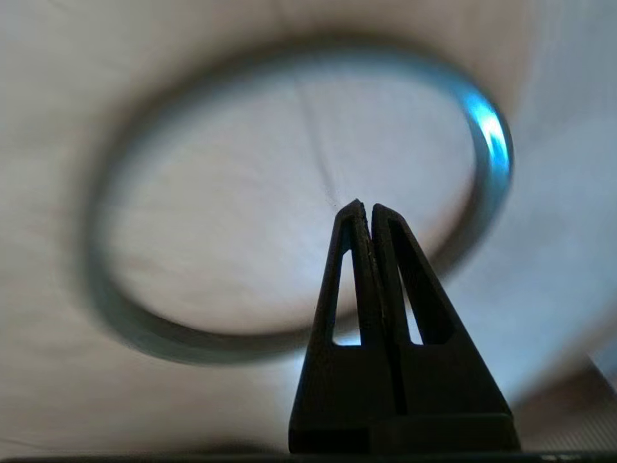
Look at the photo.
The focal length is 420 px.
**Say how much deeper the spot at column 202, row 397 sits than the spot at column 124, row 59.
Options: 0.24 m | 0.12 m | 0.17 m | 0.34 m**
0.24 m

